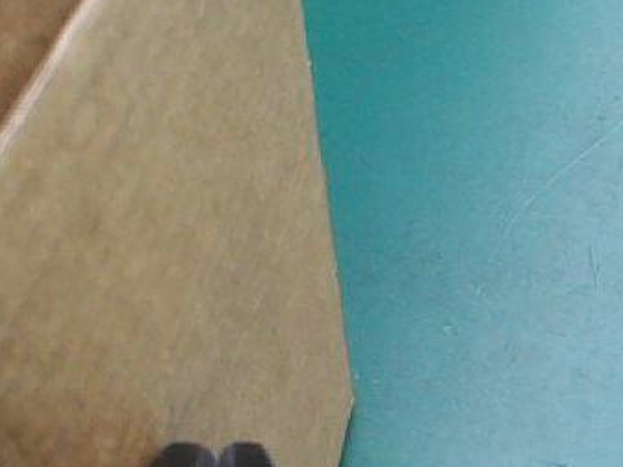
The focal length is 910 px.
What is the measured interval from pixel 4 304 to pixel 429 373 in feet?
0.627

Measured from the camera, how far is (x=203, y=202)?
13.2 centimetres

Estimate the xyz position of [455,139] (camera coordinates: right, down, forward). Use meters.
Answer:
(0.046, -0.030, 0.307)

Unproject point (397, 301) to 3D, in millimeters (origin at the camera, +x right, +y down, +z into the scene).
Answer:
(25, 20, 276)

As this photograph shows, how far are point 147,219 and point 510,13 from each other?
0.825 ft

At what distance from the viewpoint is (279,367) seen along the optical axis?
179 mm

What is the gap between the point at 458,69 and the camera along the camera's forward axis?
1.065 feet

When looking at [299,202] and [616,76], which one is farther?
[616,76]

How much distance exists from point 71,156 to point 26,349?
21 millimetres

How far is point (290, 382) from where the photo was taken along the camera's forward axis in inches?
7.39

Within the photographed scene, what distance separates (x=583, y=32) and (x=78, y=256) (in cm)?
26.6

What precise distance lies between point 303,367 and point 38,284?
114mm

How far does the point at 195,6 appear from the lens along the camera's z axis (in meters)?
0.123

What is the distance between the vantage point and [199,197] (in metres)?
0.130

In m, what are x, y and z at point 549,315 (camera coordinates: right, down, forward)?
(0.066, 0.023, 0.268)

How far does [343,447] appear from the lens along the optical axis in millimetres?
252

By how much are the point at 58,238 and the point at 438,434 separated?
178 mm

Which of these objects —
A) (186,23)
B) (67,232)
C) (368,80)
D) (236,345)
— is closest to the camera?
(67,232)

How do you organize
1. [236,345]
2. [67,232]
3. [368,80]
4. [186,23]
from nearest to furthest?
[67,232] → [186,23] → [236,345] → [368,80]

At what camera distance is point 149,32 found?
11.0cm

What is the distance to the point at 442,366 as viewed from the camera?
0.860 ft

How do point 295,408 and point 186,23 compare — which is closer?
point 186,23
